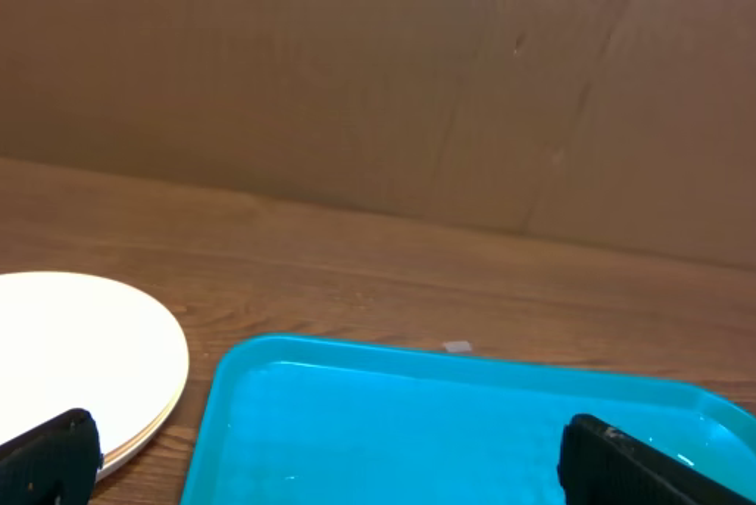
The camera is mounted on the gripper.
gripper pushed 400 millimetres where it points... still short of the tray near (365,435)? Format: JSON
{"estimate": false}

Should the hand be moved left or right to match up with the white plate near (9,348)? Format: JSON
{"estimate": "left"}

Need the left-right offset of the tray wrt the fingertips. Use millimeters. Format: JSON Count left as positive.
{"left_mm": -23}

Along the gripper's axis, how far is the white plate ahead of the jaws? Use millimeters. Format: JSON
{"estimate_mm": 176}

